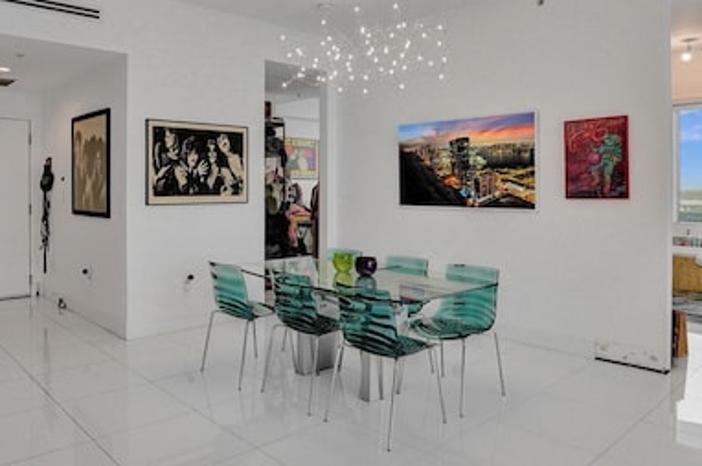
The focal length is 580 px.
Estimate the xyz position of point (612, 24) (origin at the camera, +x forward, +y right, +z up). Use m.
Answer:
(4.31, 1.91, 1.54)

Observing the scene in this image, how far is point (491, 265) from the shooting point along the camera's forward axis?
202 inches

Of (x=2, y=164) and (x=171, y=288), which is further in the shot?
(x=2, y=164)

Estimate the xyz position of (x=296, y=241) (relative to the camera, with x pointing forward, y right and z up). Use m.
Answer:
(8.12, -0.78, -0.10)

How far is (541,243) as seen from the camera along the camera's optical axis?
4832 millimetres

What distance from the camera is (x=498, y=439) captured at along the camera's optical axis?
3.09 meters

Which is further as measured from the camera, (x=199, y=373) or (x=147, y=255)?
(x=147, y=255)

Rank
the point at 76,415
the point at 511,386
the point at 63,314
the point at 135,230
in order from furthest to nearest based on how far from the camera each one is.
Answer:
the point at 63,314 > the point at 135,230 > the point at 511,386 > the point at 76,415

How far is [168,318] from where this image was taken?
5043 millimetres

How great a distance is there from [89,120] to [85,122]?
11 cm

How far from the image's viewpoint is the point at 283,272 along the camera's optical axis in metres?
3.80

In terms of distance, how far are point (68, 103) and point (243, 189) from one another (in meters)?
2.12

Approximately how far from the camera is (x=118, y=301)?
488 cm

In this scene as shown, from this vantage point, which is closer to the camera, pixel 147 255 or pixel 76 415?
pixel 76 415

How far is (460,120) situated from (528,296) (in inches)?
63.9

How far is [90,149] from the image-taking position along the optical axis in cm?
526

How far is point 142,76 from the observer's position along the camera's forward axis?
15.3ft

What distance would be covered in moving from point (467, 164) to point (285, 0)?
7.05 ft

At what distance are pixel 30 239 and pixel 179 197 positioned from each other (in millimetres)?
2573

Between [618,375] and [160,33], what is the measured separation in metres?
4.40

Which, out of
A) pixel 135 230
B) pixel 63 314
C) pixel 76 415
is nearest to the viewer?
pixel 76 415

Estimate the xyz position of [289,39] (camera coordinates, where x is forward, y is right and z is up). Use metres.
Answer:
(5.73, -0.64, 1.99)

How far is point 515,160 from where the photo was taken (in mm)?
4908
